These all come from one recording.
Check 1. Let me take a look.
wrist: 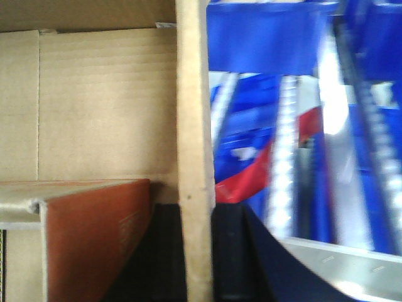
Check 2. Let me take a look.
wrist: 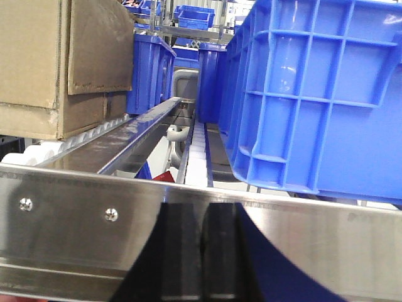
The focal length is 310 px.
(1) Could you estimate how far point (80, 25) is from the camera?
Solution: 370 mm
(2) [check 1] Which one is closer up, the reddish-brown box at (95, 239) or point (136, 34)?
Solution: the reddish-brown box at (95, 239)
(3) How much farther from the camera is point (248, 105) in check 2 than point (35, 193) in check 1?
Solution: 176 mm
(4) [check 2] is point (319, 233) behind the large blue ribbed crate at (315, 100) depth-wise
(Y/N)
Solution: N
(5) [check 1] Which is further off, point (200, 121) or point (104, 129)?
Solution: point (104, 129)
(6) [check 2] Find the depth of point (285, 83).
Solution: 267 mm
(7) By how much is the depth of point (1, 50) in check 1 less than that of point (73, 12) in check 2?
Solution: 62 mm
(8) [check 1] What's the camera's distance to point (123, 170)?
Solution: 264 mm
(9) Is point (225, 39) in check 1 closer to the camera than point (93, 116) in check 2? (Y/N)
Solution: N
